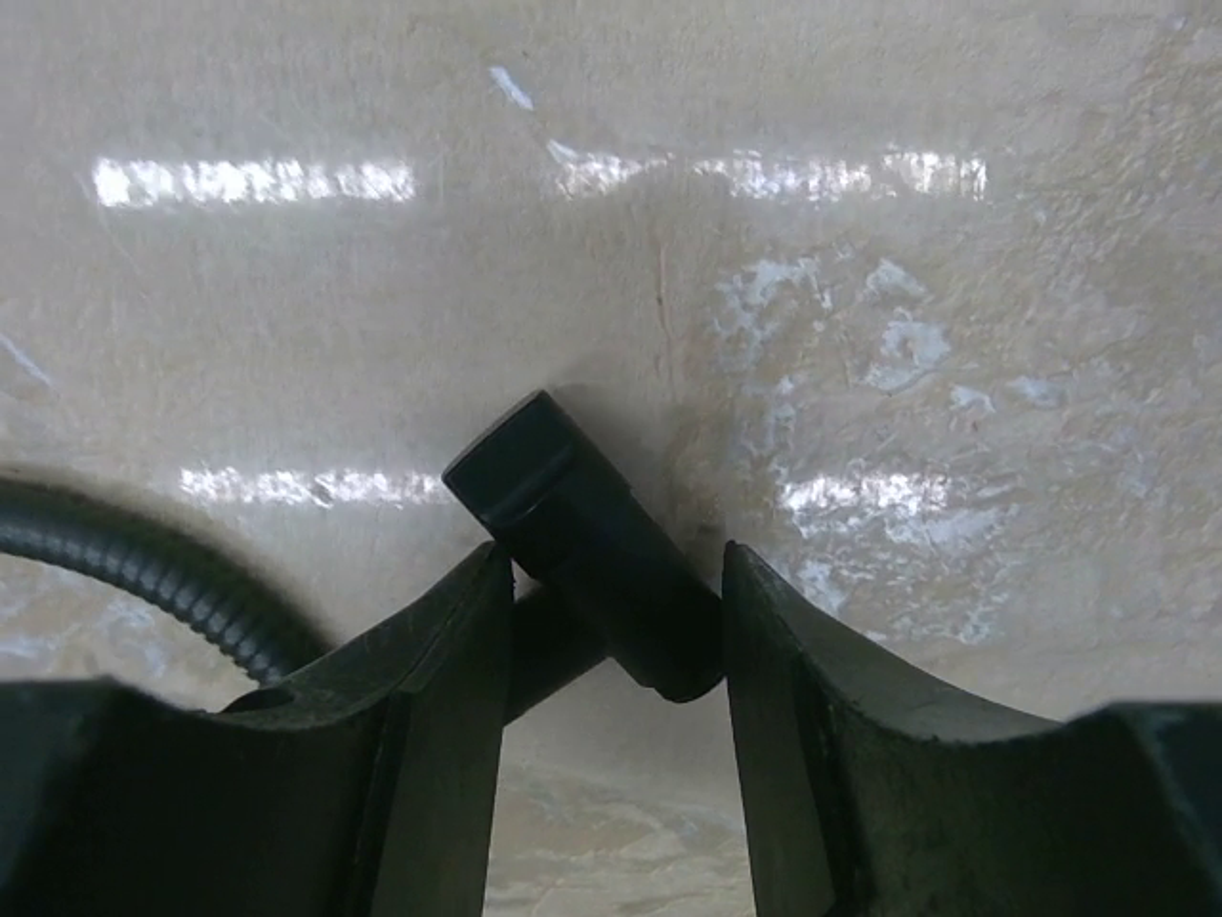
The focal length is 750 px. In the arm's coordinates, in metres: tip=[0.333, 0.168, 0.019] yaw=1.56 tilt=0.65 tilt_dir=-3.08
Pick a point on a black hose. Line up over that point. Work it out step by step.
Black hose: pixel (58, 526)
Where the gripper would land: (619, 560)
Gap right in the picture ≈ -0.116 m
Gap up in the picture ≈ 0.006 m
Picture right, in the arm's axes = (cos(yaw), sin(yaw)) = (cos(1.56), sin(1.56)) = (0.011, 1.000)
Picture up, in the arm's axes = (-sin(yaw), cos(yaw)) = (-1.000, 0.011)
Move = gap right × picture right + gap up × picture up = -0.116 × (0.011, 1.000) + 0.006 × (-1.000, 0.011) = (-0.007, -0.116) m
New position = tip + move = (0.333, 0.168) + (-0.007, -0.116) = (0.326, 0.052) m
Length of the move = √((-0.007)² + (-0.116)²) = 0.116 m
Already lined up (within 0.02 m)? 0.116 ≥ 0.02, so no
